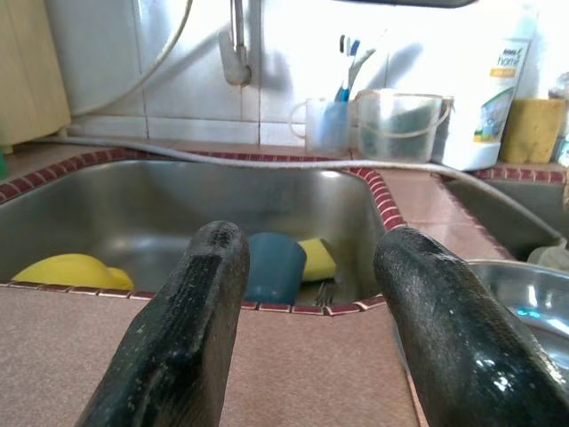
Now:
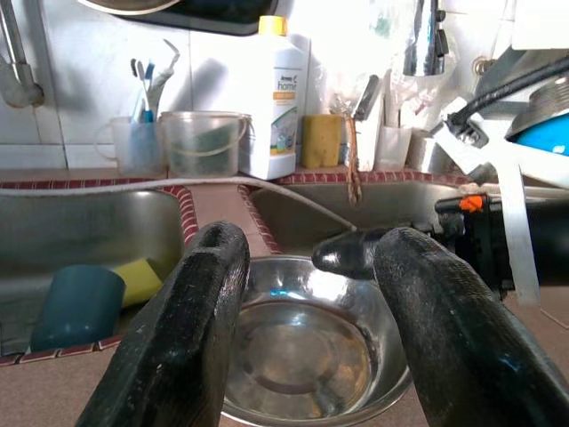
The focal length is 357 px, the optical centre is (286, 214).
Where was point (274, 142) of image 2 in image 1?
[479, 128]
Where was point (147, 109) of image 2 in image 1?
[344, 88]
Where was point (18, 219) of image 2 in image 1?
[219, 185]
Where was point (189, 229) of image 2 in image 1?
[387, 211]
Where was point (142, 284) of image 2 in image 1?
[318, 262]
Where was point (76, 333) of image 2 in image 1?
[265, 296]
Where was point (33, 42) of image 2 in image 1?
[250, 26]
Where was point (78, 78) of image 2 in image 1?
[282, 60]
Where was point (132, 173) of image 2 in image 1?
[319, 152]
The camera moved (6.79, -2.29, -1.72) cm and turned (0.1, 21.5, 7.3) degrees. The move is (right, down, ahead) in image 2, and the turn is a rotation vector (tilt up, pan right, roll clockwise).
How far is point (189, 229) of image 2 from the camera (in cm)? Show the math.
Same point in image 1: (387, 211)
Lens distortion: small
Corrected for the turn = (387, 211) rotated by (-0.1, -21.5, -7.3) degrees = (250, 208)
Parallax in x = 250 − 189 = 61 px
Pixels from centre = 250 − 286 = -36 px
Depth = (focal length × move right − pixels from centre × move ahead) ÷ parallax = (357 × 6.79 − (-36) × (-1.72)) ÷ 61 = (2424.03 − 61.92) ÷ 61 = 2362.11 ÷ 61 = 38.7 cm
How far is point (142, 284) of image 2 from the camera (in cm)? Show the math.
Same point in image 1: (318, 262)
Lens distortion: small
Corrected for the turn = (318, 262) rotated by (-0.1, -21.5, -7.3) degrees = (188, 269)
Parallax in x = 188 − 142 = 46 px
Pixels from centre = 188 − 286 = -98 px
Depth = (focal length × move right − pixels from centre × move ahead) ÷ parallax = (357 × 6.79 − (-98) × (-1.72)) ÷ 46 = (2424.03 − 168.56) ÷ 46 = 2255.47 ÷ 46 = 49.0 cm
